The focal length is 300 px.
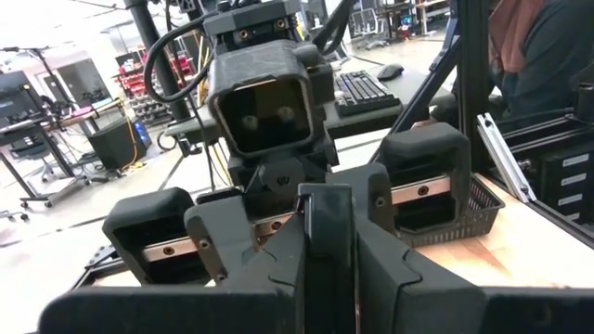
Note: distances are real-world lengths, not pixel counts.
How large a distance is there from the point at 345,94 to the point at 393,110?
0.18 meters

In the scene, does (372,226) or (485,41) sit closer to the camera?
(372,226)

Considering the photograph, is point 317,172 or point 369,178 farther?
point 317,172

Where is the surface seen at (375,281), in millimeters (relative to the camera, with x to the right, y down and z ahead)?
(18, 27, 71)

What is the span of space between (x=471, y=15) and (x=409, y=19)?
16.509 feet

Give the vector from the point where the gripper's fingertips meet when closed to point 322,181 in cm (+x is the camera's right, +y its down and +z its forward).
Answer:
(0.1, -1.3, 4.2)

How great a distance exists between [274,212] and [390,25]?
5310 mm

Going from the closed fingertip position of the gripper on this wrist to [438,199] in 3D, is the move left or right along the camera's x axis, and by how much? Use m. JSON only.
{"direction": "right", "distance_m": 0.064}

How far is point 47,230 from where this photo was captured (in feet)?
10.02

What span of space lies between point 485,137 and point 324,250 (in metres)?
0.50

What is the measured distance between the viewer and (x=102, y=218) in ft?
9.71

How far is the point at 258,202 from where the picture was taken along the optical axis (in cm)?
15.2

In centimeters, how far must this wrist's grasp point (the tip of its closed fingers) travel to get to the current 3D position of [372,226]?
2.3

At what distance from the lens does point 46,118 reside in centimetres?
356.5

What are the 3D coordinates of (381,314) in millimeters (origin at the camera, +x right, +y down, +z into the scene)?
(19, 33, 68)

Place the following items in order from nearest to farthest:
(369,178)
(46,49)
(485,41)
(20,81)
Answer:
(369,178)
(485,41)
(20,81)
(46,49)

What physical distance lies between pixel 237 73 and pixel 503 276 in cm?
36.6

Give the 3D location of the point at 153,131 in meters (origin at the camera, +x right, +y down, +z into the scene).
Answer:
(-2.393, -0.631, 4.902)

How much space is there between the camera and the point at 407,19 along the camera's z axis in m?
4.70

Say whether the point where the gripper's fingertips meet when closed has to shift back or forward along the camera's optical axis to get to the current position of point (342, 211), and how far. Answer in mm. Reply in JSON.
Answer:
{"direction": "back", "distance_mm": 27}

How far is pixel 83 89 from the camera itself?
4.37 m

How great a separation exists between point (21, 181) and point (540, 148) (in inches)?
191.14

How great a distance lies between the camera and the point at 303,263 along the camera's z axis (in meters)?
0.07

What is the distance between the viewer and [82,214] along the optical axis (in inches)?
124.18

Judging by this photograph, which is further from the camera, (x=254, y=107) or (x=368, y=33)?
(x=368, y=33)

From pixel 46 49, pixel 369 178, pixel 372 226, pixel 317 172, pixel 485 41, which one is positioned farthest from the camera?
pixel 46 49

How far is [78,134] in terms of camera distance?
4043 mm
